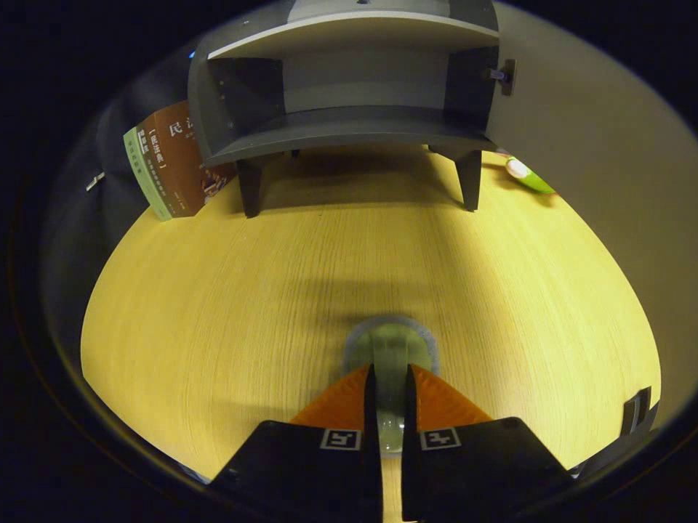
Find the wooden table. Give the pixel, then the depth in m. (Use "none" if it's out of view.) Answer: column 212, row 290, 0.229 metres
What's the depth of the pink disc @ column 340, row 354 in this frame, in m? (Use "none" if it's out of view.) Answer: none
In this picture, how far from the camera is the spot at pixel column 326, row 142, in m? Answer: ~0.215 metres.
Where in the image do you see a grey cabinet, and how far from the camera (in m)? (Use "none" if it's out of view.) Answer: column 350, row 134, 0.206 metres
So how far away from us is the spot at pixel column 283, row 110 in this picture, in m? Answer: ~0.383 metres.
